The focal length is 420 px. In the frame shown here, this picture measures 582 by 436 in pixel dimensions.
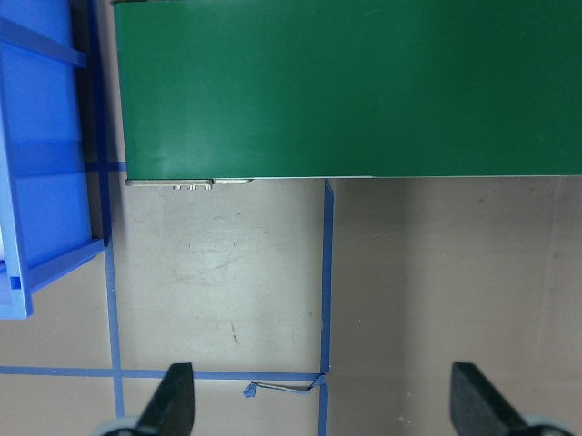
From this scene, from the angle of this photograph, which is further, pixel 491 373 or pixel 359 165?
pixel 491 373

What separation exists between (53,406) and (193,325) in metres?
0.201

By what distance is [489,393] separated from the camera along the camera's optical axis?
0.397ft

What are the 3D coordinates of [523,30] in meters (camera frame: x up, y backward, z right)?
(0.159, -0.352, 0.193)

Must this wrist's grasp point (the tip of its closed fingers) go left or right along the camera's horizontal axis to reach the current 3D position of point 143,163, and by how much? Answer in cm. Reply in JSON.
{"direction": "left", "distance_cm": 14.6}

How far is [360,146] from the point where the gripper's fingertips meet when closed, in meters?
0.247

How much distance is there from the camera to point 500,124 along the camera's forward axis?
0.365m

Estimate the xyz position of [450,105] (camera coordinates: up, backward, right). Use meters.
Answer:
(0.098, -0.363, 0.135)

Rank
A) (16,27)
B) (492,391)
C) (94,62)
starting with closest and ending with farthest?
(492,391) → (16,27) → (94,62)

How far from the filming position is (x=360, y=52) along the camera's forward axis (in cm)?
35.7

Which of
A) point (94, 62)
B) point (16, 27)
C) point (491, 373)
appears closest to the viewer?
point (16, 27)

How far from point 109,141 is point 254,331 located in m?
0.259

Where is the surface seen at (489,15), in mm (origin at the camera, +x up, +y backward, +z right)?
(170, -350, 164)

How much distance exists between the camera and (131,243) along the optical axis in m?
0.462

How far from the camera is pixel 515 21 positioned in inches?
13.81

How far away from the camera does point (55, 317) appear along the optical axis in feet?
1.570

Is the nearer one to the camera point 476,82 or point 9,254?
point 9,254

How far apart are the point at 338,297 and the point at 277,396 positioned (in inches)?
5.46

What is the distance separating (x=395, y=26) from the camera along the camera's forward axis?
0.353 meters

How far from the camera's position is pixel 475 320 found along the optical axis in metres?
0.468

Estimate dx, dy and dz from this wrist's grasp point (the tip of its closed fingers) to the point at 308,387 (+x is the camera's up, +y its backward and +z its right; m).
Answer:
(-0.136, -0.324, 0.005)

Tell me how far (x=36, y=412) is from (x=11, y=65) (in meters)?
0.401

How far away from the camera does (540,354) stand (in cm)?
47.4

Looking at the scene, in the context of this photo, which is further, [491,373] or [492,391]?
[491,373]

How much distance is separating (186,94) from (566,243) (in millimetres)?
418

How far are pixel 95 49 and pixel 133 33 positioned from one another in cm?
9.7

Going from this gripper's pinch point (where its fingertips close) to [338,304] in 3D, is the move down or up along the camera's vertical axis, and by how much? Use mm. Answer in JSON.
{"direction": "down", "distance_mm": 37}
